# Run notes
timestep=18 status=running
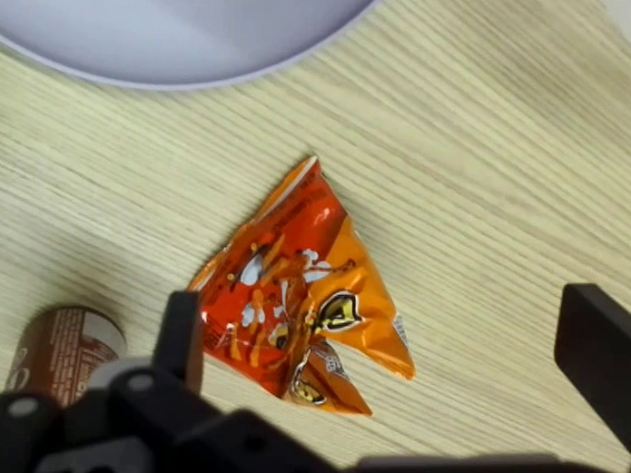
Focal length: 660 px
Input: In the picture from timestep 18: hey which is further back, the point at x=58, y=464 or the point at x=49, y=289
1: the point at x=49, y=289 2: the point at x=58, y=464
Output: 1
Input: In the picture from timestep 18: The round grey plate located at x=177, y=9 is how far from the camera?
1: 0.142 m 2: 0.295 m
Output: 2
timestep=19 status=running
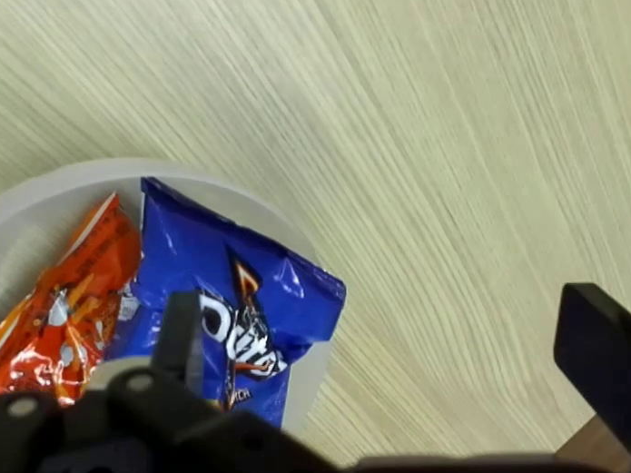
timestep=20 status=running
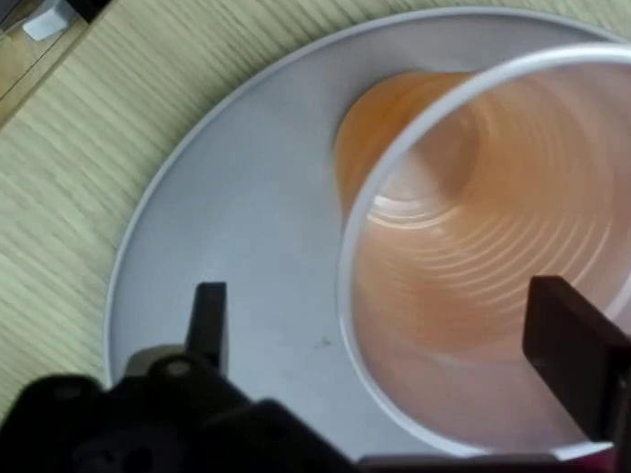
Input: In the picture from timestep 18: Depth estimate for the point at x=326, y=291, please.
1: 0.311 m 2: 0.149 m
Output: 1
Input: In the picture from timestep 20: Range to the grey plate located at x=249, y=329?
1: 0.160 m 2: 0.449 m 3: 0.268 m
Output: 3
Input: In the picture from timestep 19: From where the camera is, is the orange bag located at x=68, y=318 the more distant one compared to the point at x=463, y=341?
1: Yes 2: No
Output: 2
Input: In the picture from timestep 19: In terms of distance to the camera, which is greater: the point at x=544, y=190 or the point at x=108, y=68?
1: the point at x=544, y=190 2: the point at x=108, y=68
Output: 1
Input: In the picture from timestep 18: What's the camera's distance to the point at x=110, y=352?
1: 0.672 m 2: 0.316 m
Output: 2
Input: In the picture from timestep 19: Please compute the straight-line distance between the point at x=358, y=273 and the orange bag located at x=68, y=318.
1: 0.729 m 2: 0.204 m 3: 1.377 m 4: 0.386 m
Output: 2
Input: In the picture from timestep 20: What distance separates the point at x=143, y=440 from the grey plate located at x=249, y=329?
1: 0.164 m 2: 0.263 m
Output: 1
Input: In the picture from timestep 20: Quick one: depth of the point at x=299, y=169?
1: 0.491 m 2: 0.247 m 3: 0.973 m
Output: 2
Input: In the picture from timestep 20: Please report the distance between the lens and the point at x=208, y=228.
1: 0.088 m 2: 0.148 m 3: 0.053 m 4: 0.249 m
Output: 4
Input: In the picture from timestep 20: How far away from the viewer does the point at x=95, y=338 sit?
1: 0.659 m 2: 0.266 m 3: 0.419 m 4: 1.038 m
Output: 2
